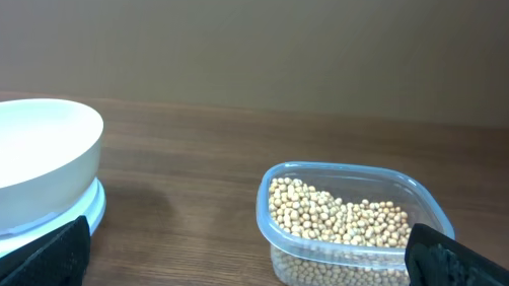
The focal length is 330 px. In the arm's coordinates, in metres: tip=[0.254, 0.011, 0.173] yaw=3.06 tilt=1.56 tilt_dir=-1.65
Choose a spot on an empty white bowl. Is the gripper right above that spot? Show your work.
Empty white bowl: pixel (6, 168)
Where the gripper would land: below the image
Offset right in the image ~ -0.257 m
Offset up in the image ~ 0.221 m
Image right, in the arm's axes = (cos(yaw), sin(yaw)) = (cos(3.06), sin(3.06)) = (-0.997, 0.082)
Image up, in the arm's axes = (-sin(yaw), cos(yaw)) = (-0.082, -0.997)
Move = offset right * image right + offset up * image up = -0.257 * (-0.997, 0.082) + 0.221 * (-0.082, -0.997) = (0.238, -0.241) m
Goal = tip + move = (0.254, 0.011) + (0.238, -0.241) = (0.492, -0.230) m
Length of the move = sqrt(0.238**2 + (-0.241)**2) = 0.339 m
Lined up (within 0.02 m)? 0.339 >= 0.02, so no
